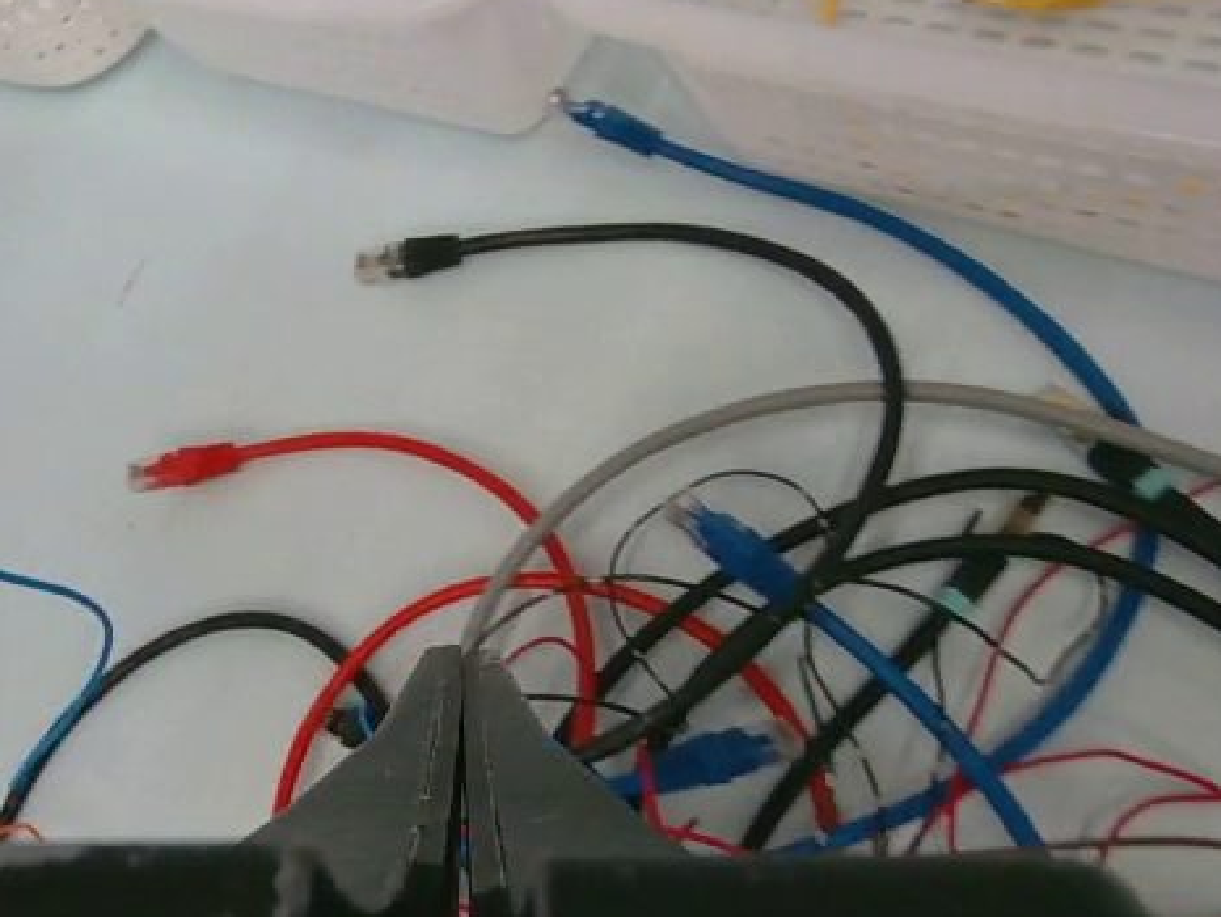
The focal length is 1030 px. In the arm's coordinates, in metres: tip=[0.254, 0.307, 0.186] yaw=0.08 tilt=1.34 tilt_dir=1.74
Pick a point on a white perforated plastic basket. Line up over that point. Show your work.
White perforated plastic basket: pixel (1120, 127)
Going straight down, the gripper lands at: (700, 846)
Gap right in the picture ≈ 0.121 m
Gap up in the picture ≈ 0.122 m
Picture right, in the arm's axes = (cos(yaw), sin(yaw)) = (cos(0.08), sin(0.08)) = (0.997, 0.080)
Picture up, in the arm's axes = (-sin(yaw), cos(yaw)) = (-0.080, 0.997)
Move = gap right * picture right + gap up * picture up = 0.121 * (0.997, 0.080) + 0.122 * (-0.080, 0.997) = (0.111, 0.131) m
Target = tip + move = (0.254, 0.307) + (0.111, 0.131) = (0.365, 0.438) m
Distance to move = sqrt(0.111^2 + 0.131^2) = 0.172 m
Lined up before moving (within 0.02 m)? 0.172 >= 0.02, so no
